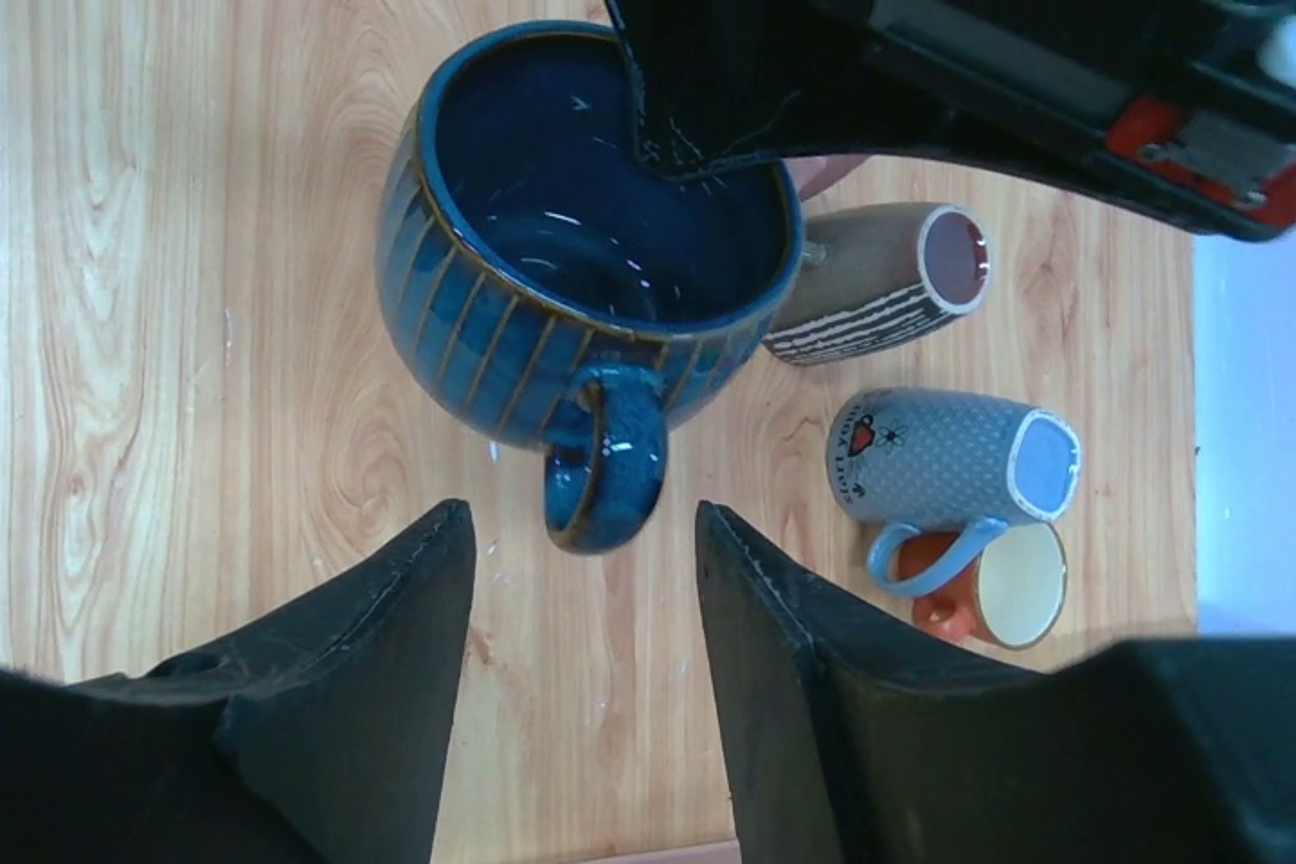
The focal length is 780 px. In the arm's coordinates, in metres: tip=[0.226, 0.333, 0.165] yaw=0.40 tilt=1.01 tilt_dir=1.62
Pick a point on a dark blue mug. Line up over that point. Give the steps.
Dark blue mug: at (585, 279)
Going straight down, the gripper lands at: (560, 520)
Offset right in the picture ≈ 0.017 m
Offset up in the picture ≈ 0.053 m
Picture right, in the arm's axes = (cos(yaw), sin(yaw)) = (cos(0.40), sin(0.40)) = (0.921, 0.389)
Picture up, in the arm's axes = (-sin(yaw), cos(yaw)) = (-0.389, 0.921)
Move = offset right · picture right + offset up · picture up = 0.017 · (0.921, 0.389) + 0.053 · (-0.389, 0.921) = (-0.005, 0.055) m
Goal = tip + move = (0.226, 0.333) + (-0.005, 0.055) = (0.221, 0.388) m
Distance to move = √((-0.005)² + 0.055²) = 0.055 m
Lined up before the move (within 0.02 m)? 0.055 ≥ 0.02, so no
